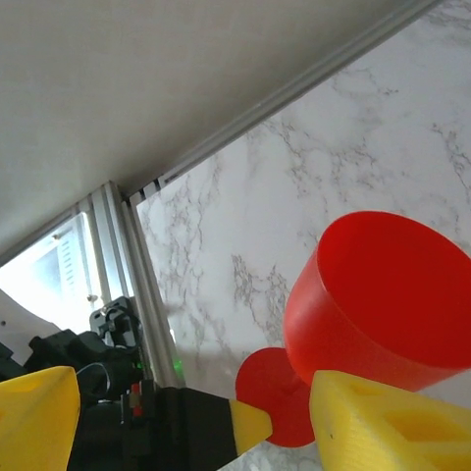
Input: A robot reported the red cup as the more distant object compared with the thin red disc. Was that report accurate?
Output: no
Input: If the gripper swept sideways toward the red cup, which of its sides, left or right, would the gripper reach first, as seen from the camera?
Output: left
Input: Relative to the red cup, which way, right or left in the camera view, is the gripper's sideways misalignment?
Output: left
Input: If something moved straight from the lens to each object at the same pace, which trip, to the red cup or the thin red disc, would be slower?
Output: the thin red disc
